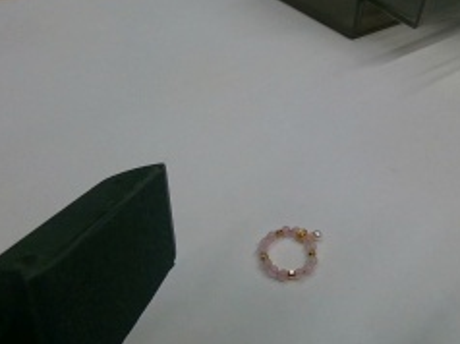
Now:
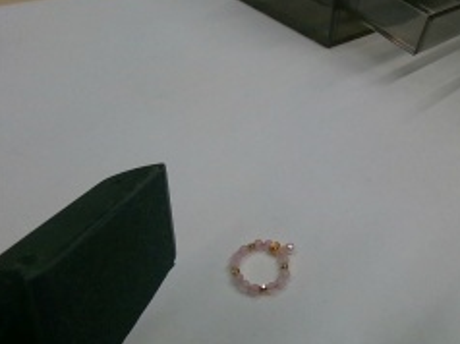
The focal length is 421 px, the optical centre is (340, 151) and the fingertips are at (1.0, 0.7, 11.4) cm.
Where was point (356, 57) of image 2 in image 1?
[380, 49]
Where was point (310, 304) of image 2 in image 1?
[337, 290]
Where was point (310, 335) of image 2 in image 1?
[337, 320]
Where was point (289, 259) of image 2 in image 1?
[316, 246]
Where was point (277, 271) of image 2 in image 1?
[305, 257]
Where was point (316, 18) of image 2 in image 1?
[340, 9]
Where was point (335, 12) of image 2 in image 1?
[360, 3]
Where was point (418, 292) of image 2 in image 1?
[439, 282]
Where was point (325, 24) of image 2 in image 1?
[350, 15]
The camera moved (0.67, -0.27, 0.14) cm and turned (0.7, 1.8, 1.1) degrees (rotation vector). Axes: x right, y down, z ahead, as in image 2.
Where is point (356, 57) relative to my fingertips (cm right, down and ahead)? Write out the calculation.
Same point in image 1: (380, 49)
Lens distortion: small
Corrected for the turn = (380, 49) rotated by (-0.7, -1.8, -1.1) degrees = (365, 54)
Parallax in x = 365 − 356 = 9 px, too small to triangulate
Estimated depth ≈ 35.3 cm
Right of the camera = (x − centre x) × depth / focal length = (356 − 340) × 35.3 / 421 = 1.3 cm
Down from the camera = (y − centre y) × depth / focal length = (57 − 151) × 35.3 / 421 = -7.9 cm
Offset = (right, down, depth) − fingertips = (1.3, -7.9, 35.3) − (1.0, 0.7, 11.4) = (0.3, -8.6, 23.9) cm
Between the fingers? no
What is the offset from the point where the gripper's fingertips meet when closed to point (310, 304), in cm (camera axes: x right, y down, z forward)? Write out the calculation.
Same point in image 1: (337, 290)
Lens distortion: small
Corrected for the turn = (337, 290) rotated by (-0.7, -1.8, -1.1) degrees = (326, 296)
Parallax in x = 326 − 310 = 16 px
Pixels from centre = 326 − 340 = -14 px
Depth = (focal length × move right − pixels from centre × move ahead) / parallax = (421 × 0.67 − (-14) × 0.14) / 16 = (282.07 − (-1.96)) / 16 = 284.03 / 16 = 17.8 cm
Right of the camera = (x − centre x) × depth / focal length = (310 − 340) × 17.8 / 421 = -1.3 cm
Down from the camera = (y − centre y) × depth / focal length = (304 − 151) × 17.8 / 421 = 6.5 cm
Offset = (right, down, depth) − fingertips = (-1.3, 6.5, 17.8) − (1.0, 0.7, 11.4) = (-2.3, 5.8, 6.4) cm
Between the fingers? no
